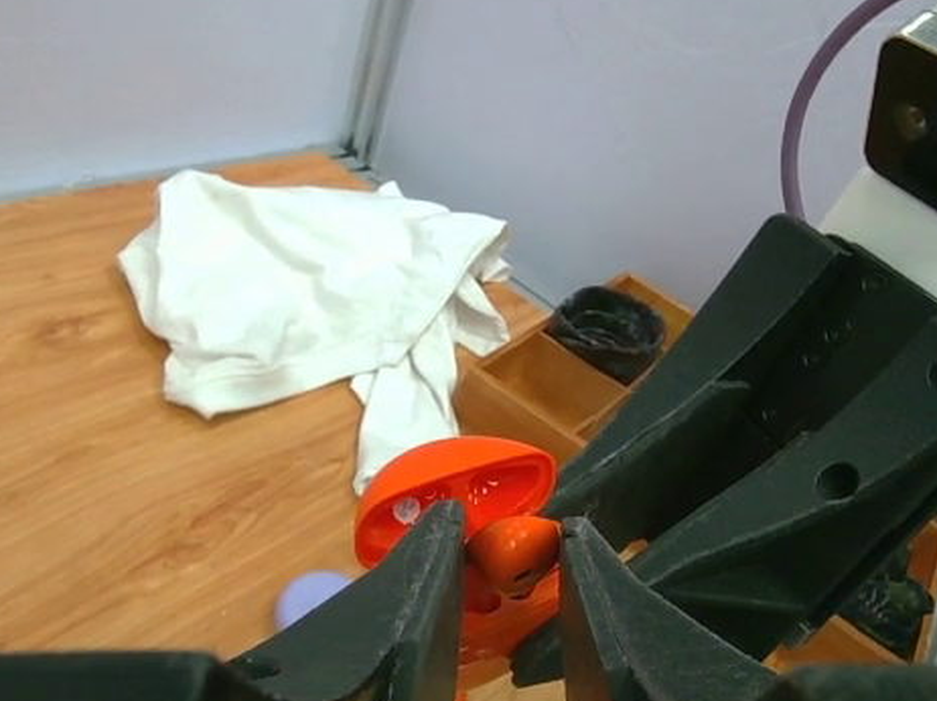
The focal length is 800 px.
Report fingertip-to-case near [457, 489] range. Report lengths in cm. Format: JSON
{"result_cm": 1.7}
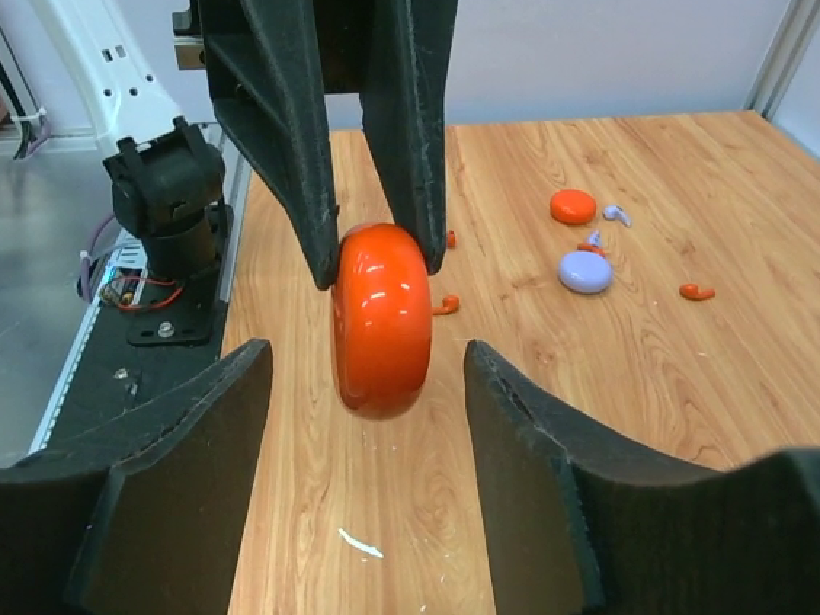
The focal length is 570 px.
Report fingertip-to-orange-red case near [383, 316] range. Report lengths in cm. Format: JSON
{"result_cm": 3.2}
